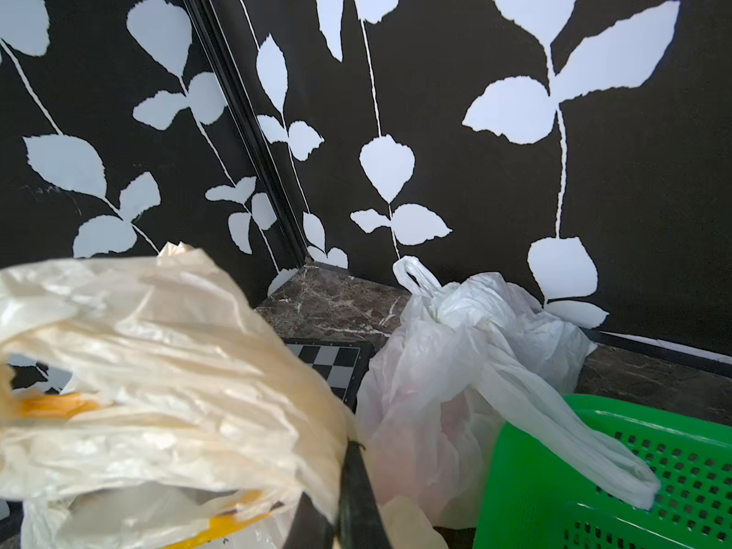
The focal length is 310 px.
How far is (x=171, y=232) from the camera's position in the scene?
543 millimetres

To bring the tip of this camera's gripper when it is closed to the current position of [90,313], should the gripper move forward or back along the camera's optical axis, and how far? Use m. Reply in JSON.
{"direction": "back", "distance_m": 0.028}

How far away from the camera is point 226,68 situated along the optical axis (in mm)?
555

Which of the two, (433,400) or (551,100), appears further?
(551,100)

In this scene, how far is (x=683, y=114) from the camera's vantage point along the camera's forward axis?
29.0 centimetres

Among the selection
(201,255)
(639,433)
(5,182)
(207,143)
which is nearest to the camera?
(201,255)

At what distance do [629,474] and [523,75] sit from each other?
32.7 cm

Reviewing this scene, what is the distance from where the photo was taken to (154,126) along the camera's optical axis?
1.630 ft

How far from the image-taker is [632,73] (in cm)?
29.4

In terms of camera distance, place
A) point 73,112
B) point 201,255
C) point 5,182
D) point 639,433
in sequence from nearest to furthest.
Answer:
point 201,255 → point 639,433 → point 5,182 → point 73,112

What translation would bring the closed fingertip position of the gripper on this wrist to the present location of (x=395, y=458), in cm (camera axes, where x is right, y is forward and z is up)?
(2.8, 15.4, -8.5)

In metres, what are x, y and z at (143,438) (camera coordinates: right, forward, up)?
(-0.058, 0.072, -0.039)

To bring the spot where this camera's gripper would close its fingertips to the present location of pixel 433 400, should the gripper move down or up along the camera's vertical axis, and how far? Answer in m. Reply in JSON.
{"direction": "down", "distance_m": 0.044}

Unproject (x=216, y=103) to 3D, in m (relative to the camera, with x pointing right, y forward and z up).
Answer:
(-0.289, 0.569, 0.306)

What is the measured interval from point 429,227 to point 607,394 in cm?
28.9

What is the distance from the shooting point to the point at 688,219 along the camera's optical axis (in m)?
0.33

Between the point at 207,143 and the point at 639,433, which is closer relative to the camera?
the point at 639,433

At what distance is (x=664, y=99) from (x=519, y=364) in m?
0.24

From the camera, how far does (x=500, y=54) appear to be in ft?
1.10

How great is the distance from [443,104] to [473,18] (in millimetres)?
80

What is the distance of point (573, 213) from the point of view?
38.1cm

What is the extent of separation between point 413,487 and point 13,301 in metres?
0.25

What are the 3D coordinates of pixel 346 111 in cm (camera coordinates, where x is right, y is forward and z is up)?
(-3.3, 47.8, 23.3)

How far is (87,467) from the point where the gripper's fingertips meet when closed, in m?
0.07

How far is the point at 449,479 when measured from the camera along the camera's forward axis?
9.34 inches

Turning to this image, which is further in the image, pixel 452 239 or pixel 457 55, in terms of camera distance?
pixel 452 239

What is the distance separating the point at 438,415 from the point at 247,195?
1.876 feet
